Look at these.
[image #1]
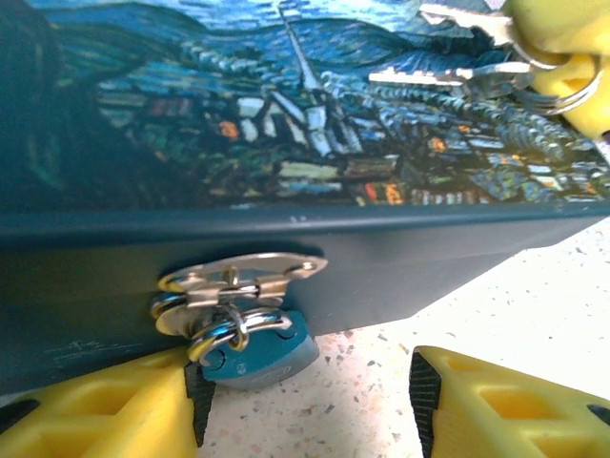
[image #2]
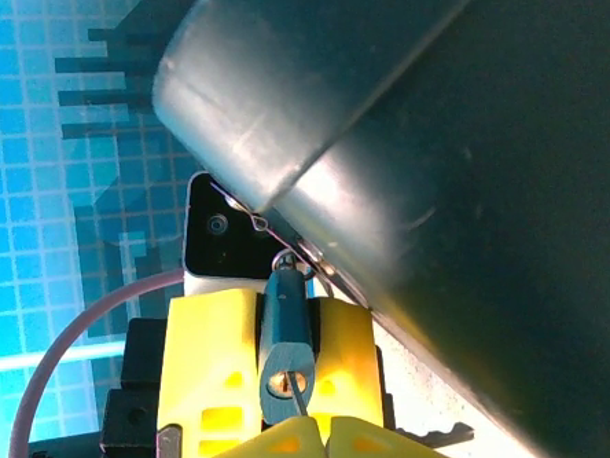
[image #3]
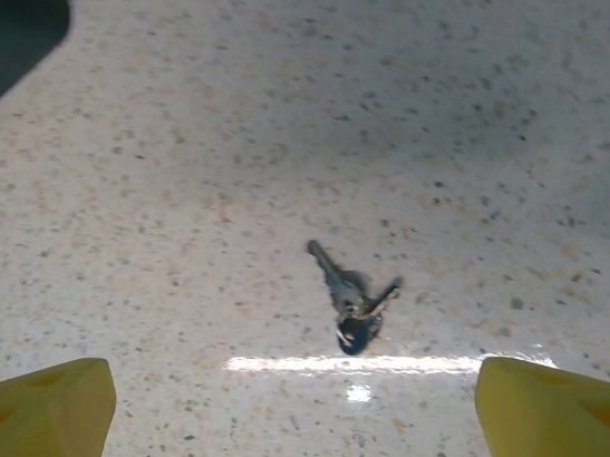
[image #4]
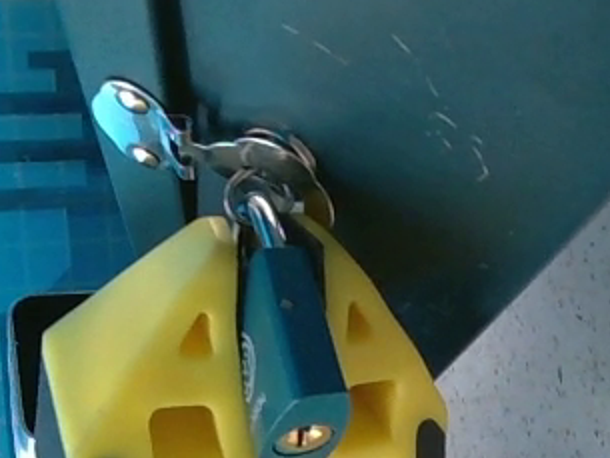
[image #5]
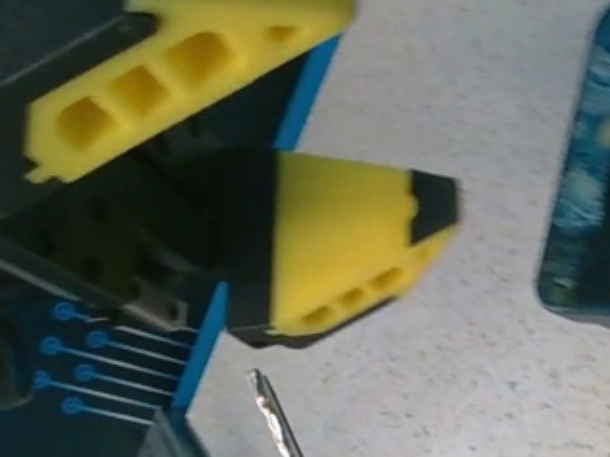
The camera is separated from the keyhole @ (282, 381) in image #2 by 11.1 cm.
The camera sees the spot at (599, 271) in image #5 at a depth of 25.5 cm.
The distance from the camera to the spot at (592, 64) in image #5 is 29.6 cm.
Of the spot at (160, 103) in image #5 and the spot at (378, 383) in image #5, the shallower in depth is the spot at (160, 103) in image #5.
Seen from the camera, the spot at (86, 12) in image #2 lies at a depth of 72.0 cm.
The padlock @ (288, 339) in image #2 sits 10.6 cm from the camera.
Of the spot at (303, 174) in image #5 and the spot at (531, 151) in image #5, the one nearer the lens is the spot at (303, 174) in image #5.
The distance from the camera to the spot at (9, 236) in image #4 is 72.3 cm.
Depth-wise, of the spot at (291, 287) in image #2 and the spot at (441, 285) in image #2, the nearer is the spot at (441, 285) in image #2.
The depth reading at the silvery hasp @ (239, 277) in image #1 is 5.3 cm.
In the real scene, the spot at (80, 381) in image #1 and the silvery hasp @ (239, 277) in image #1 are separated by 4.3 cm, point to point.
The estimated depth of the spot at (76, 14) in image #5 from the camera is 12.3 cm.
